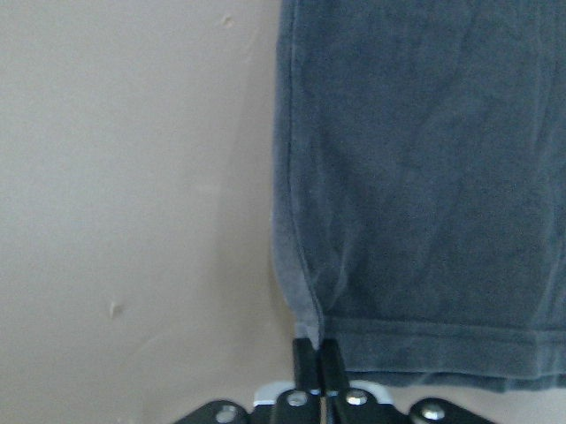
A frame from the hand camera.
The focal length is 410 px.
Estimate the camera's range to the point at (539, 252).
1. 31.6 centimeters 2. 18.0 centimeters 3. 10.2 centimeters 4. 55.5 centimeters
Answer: 2
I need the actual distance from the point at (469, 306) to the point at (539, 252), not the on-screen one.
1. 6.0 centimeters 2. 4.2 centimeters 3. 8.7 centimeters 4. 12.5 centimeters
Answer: 2
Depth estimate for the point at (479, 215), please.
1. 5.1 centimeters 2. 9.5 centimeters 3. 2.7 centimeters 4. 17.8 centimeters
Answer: 4
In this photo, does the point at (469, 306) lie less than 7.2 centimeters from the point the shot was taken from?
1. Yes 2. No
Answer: 2
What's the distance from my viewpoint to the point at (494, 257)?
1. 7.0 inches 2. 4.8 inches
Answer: 1
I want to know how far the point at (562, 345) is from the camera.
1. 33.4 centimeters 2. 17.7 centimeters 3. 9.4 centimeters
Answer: 2
